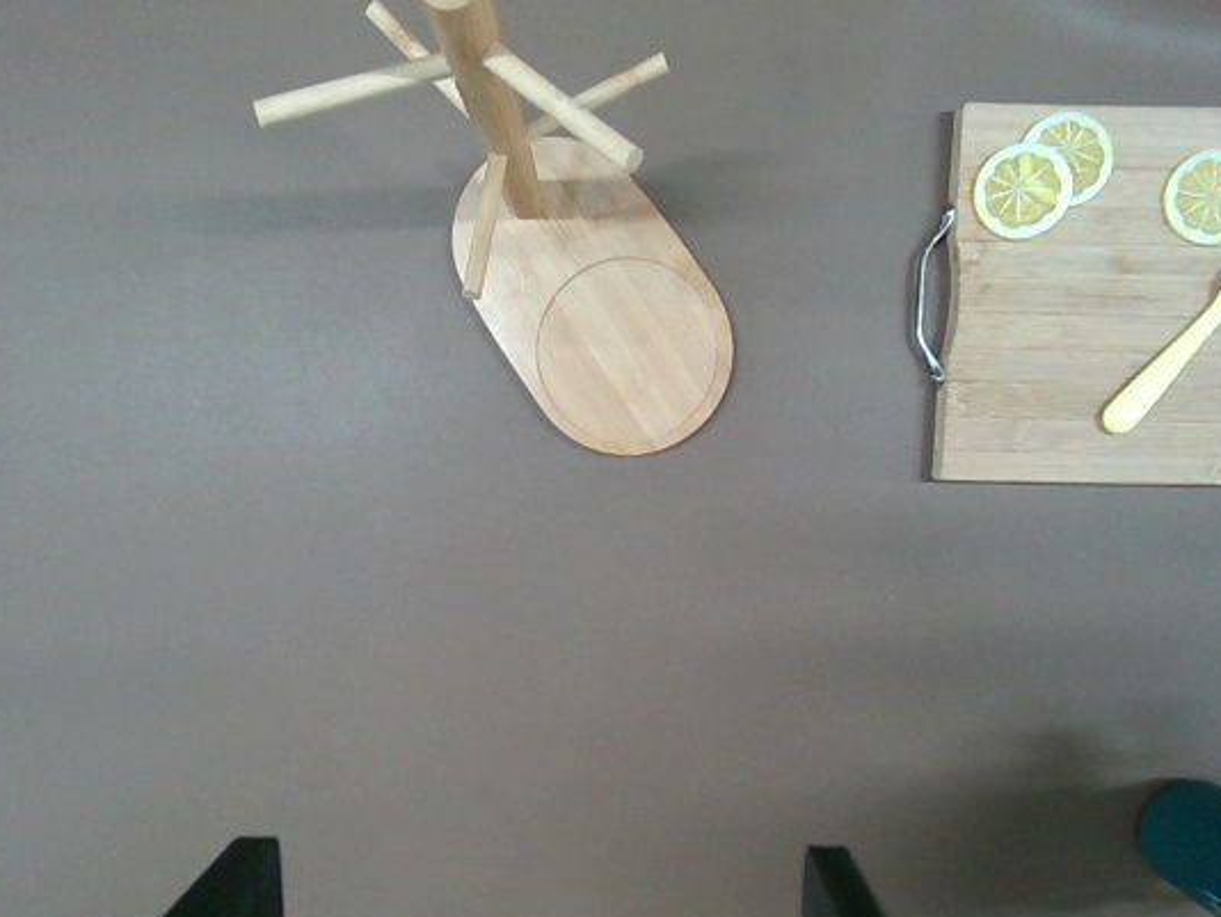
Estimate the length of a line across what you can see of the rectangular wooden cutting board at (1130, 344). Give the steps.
Real span ≈ 23.7 cm
Opposite edges: (1128, 481), (1134, 108)
Span in pixels = √((1134 - 1128)² + (481 - 108)²) = 373 px
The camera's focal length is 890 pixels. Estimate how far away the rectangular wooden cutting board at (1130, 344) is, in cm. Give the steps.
Distance from the camera = focal length · real span / span in pixels = 890 · 23.7 / 373 = 56.5 cm
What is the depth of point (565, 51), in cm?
56.9
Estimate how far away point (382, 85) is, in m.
0.349
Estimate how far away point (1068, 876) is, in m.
0.640
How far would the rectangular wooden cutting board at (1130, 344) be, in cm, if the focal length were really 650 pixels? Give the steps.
Distance from the camera = focal length · real span / span in pixels = 650 · 23.7 / 373 = 41.3 cm
